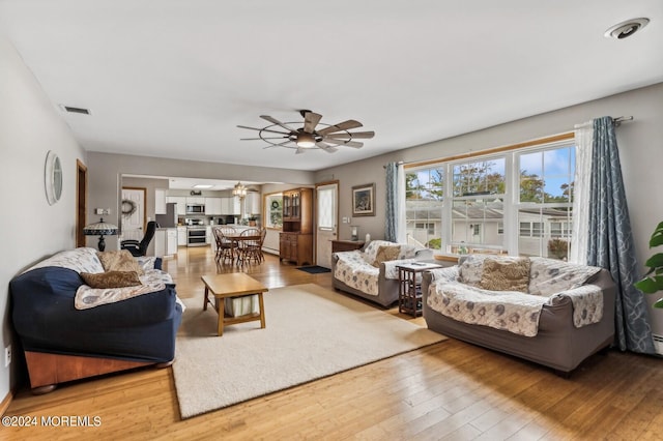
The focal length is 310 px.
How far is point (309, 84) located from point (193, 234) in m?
11.2

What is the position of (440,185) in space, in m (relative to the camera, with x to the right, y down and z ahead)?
(1.78, -0.57, 5.04)

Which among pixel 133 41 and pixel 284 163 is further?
pixel 284 163

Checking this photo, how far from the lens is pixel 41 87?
289 centimetres

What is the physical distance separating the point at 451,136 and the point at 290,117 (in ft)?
8.21

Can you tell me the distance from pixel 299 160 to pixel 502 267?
4496mm

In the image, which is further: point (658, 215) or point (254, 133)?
point (254, 133)

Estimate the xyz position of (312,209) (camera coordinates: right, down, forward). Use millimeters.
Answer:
(-516, -293, 8305)

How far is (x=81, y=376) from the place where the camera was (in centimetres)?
236

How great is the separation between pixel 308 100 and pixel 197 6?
156 cm

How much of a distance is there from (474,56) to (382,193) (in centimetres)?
370

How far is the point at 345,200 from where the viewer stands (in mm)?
7031

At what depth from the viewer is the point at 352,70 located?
103 inches

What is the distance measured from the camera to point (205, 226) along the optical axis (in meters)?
12.8

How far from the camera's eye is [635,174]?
9.91ft

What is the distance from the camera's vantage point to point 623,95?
3.08m

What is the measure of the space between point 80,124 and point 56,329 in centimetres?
302

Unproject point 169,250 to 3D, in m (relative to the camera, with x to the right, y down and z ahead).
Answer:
(-5.11, 0.93, 9.73)

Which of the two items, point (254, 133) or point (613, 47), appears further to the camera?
point (254, 133)

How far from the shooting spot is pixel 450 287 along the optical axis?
344 centimetres

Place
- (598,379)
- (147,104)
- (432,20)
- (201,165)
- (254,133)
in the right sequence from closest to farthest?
(432,20) < (598,379) < (147,104) < (254,133) < (201,165)

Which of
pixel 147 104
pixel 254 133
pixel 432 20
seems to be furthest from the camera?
pixel 254 133

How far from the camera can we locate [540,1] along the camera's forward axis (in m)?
1.77
